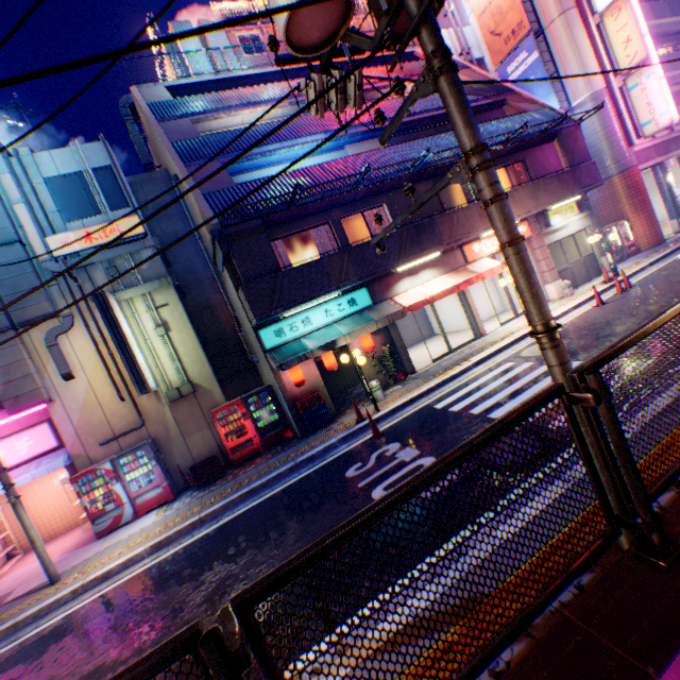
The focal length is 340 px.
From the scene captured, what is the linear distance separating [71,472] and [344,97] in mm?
13919

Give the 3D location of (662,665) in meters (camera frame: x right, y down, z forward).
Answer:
(1.65, 1.66, 1.74)

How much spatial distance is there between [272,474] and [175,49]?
832 inches

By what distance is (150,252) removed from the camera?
12344 mm

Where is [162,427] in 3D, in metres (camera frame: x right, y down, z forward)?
(-6.29, 3.10, 12.01)

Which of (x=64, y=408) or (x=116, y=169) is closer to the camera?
(x=64, y=408)

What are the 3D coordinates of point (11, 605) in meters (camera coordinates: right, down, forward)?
(-8.16, 6.58, 8.44)

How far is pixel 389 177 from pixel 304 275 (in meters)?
5.17

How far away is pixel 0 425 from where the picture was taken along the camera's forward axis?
36.0 feet

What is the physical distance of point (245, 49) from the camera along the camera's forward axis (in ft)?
63.6

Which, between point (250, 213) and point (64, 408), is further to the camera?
point (64, 408)

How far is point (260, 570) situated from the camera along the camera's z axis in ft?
19.6

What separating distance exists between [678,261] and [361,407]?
14946 mm

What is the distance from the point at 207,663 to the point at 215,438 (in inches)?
474

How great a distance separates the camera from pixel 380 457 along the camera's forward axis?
828cm

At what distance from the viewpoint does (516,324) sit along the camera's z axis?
48.5 feet

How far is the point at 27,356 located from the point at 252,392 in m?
6.94

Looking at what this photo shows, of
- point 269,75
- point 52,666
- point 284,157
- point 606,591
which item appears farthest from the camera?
point 269,75

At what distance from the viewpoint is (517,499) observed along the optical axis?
5000 millimetres

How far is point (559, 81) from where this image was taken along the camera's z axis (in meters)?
19.2

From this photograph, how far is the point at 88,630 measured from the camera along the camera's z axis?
20.9 ft

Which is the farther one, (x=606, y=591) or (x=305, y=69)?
(x=305, y=69)

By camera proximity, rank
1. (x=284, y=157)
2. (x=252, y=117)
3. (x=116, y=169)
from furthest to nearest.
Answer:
(x=252, y=117), (x=284, y=157), (x=116, y=169)
